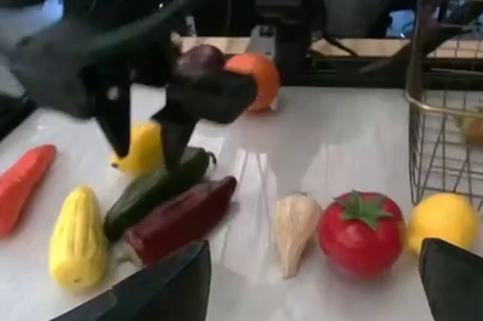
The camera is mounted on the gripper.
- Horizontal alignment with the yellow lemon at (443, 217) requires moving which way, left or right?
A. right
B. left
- A. right
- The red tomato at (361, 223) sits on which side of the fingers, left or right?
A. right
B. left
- A. right
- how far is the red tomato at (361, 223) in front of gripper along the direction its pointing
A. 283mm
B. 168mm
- B. 168mm
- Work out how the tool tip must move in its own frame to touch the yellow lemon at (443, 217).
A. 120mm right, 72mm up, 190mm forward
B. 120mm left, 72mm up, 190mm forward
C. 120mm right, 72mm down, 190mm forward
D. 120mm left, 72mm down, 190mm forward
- C. 120mm right, 72mm down, 190mm forward
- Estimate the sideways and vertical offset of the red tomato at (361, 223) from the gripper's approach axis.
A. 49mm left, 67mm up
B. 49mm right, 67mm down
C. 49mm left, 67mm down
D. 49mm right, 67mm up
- B. 49mm right, 67mm down
